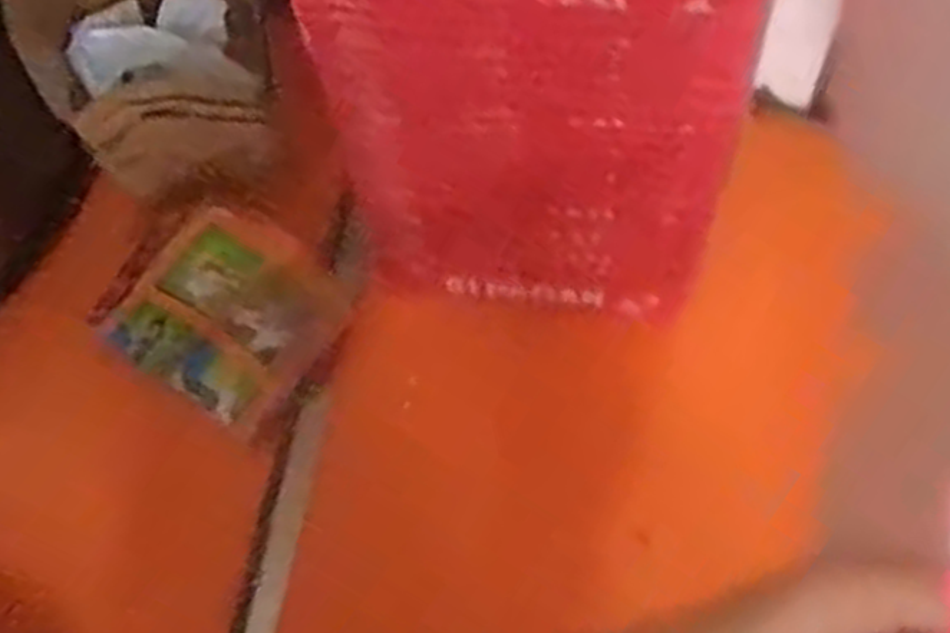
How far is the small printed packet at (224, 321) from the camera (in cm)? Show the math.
Endpoints: (133, 254), (313, 373)
Physical size ≈ 12.5 cm
Size in pixels = √((313 - 133)² + (373 - 254)²) = 216 px
Focal length ≈ 1110 px
Depth = focal length × physical size / size in pixels = 1110 × 12.5 / 216 = 64.2 cm
